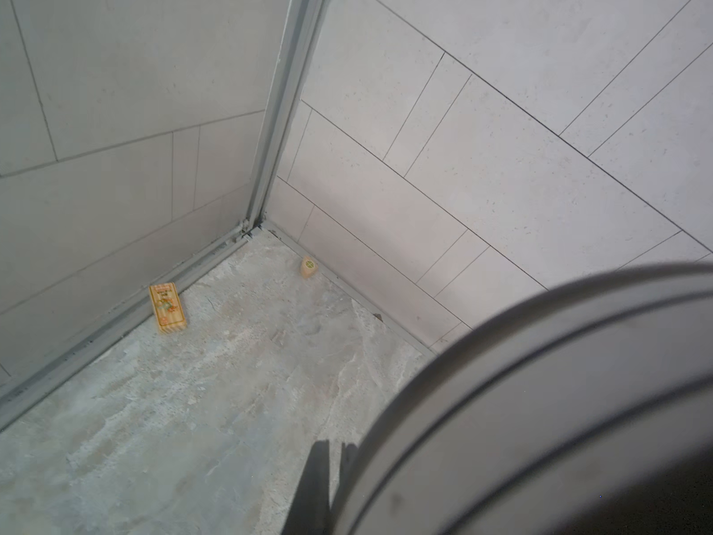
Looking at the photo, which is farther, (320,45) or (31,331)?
(320,45)

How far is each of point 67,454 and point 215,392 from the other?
0.438 ft

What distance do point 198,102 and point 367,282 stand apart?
0.360m

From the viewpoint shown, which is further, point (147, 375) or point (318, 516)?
point (147, 375)

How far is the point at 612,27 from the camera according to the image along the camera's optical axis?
303 mm

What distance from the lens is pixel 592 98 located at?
0.330 m

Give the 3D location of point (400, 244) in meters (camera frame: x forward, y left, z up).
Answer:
(0.490, -0.067, 0.033)

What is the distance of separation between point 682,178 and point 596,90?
0.119m

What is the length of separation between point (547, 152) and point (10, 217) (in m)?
0.511

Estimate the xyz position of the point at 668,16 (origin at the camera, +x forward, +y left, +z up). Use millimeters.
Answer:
(289, -258, 195)

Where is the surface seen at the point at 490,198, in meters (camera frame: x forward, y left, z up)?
(0.409, -0.170, 0.082)

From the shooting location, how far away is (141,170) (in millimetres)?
300

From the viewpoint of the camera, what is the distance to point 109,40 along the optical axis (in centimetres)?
21.4

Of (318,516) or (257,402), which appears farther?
(257,402)

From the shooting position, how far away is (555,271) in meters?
0.423

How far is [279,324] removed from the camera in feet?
1.384

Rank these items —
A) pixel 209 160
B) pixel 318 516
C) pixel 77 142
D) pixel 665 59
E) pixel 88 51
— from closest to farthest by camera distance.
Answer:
pixel 318 516 < pixel 88 51 < pixel 77 142 < pixel 665 59 < pixel 209 160

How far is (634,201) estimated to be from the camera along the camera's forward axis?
0.357m

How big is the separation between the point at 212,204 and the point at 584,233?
0.501 meters

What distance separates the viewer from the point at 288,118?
17.53 inches

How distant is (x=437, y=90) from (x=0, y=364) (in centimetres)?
54.1

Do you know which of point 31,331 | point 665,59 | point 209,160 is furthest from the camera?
point 209,160

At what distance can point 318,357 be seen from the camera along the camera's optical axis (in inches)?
16.62
